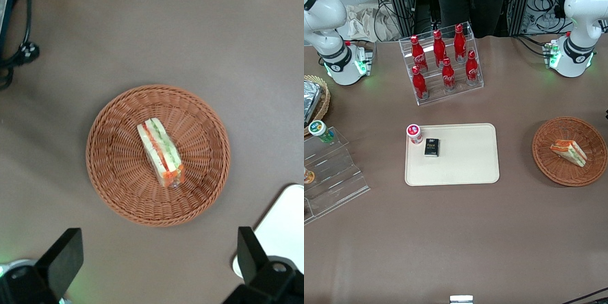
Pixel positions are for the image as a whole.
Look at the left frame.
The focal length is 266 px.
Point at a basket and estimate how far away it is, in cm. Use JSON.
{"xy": [118, 194], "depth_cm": 57.0}
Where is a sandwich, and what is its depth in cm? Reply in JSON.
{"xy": [161, 152], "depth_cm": 48.9}
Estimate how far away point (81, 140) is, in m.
0.584
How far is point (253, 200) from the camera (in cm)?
61.4
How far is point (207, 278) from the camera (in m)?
0.643
